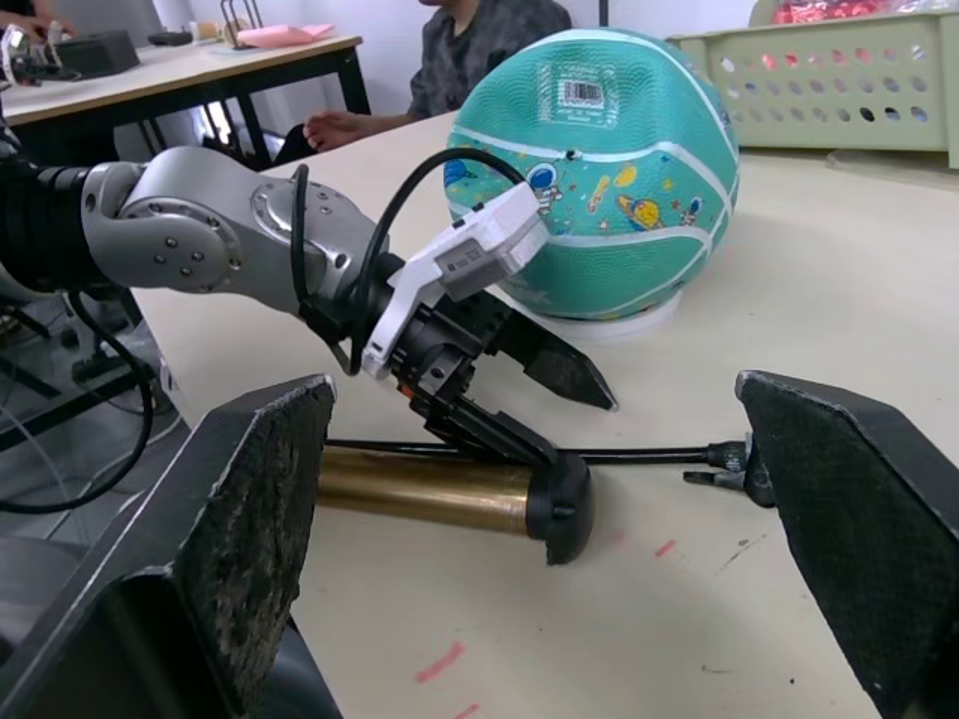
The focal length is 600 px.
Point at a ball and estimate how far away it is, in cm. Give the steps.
Location: (618, 134)
Edges: (552, 36), (656, 307)
Span in pixels = √((656 − 552)² + (307 − 36)²) = 290 px
Physical span ≈ 16.4 cm
Distance = focal length × physical span / span in pixels = 600 × 16.4 / 290 = 33.9 cm
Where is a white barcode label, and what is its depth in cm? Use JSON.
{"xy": [577, 93], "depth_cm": 33.1}
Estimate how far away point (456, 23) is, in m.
1.279
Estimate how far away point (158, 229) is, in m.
0.262
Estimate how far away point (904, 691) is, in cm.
6.5
